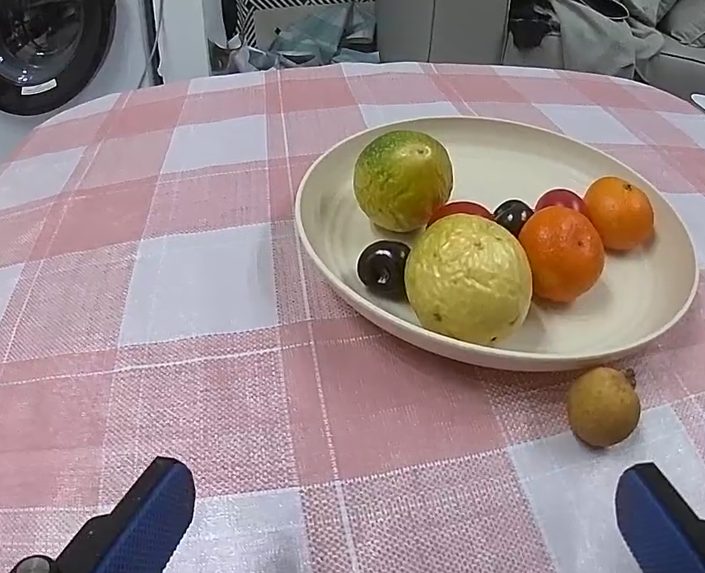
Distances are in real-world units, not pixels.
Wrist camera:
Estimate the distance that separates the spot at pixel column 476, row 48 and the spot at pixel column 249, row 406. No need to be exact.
106 cm
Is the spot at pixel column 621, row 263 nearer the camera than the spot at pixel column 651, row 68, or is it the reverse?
the spot at pixel column 621, row 263
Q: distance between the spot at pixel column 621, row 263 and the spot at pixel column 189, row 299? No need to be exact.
21 cm
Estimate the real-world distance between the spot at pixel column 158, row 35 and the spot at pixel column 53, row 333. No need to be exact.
117 cm
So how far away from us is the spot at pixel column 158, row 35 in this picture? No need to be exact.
111 cm
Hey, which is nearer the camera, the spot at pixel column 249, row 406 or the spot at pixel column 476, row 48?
the spot at pixel column 249, row 406
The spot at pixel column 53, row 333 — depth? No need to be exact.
21 cm
